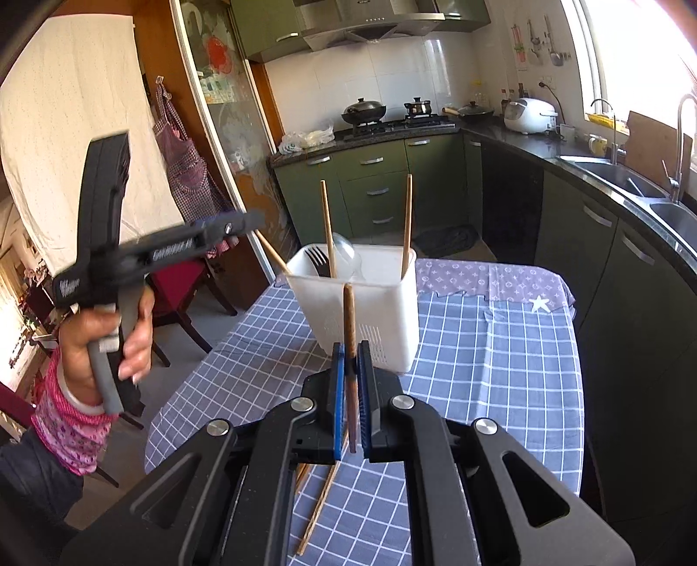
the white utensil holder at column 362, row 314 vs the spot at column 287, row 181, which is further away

The spot at column 287, row 181 lies farther out.

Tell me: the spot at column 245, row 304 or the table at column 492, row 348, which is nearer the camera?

The table at column 492, row 348.

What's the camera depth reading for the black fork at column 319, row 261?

Roughly 0.340 metres from the viewpoint.

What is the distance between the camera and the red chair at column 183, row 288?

Approximately 1.277 metres.

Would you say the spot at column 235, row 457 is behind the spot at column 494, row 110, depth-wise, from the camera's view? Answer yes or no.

no

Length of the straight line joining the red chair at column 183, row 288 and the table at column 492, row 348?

About 1.450 metres apart.

